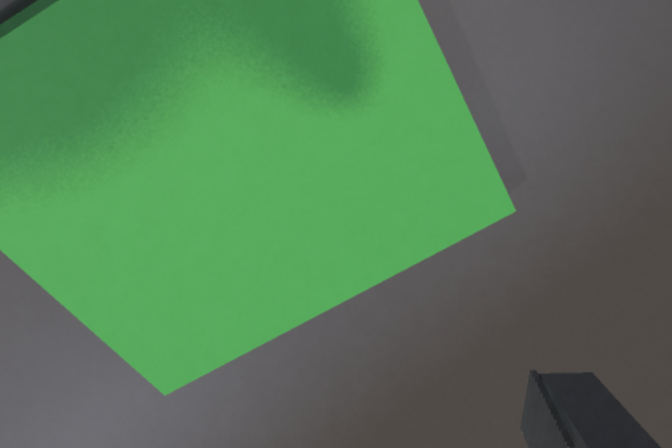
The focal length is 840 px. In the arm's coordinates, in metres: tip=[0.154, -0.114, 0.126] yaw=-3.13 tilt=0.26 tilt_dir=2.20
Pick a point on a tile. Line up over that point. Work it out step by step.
Tile: at (206, 138)
Spot straight below the gripper: (196, 117)
Gap right in the picture ≈ 0.001 m
Gap up in the picture ≈ -0.005 m
Picture right, in the arm's axes = (cos(yaw), sin(yaw)) = (cos(-3.13), sin(-3.13)) = (-1.000, -0.012)
Picture up, in the arm's axes = (-sin(yaw), cos(yaw)) = (0.012, -1.000)
Move = gap right × picture right + gap up × picture up = 0.001 × (-1.000, -0.012) + (-0.005) × (0.012, -1.000) = (-0.001, 0.005) m
New position = tip + move = (0.154, -0.114) + (-0.001, 0.005) = (0.153, -0.109) m
Length of the move = √((-0.001)² + 0.005²) = 0.005 m
Already lined up (within 0.02 m)? 0.005 < 0.02, so yes
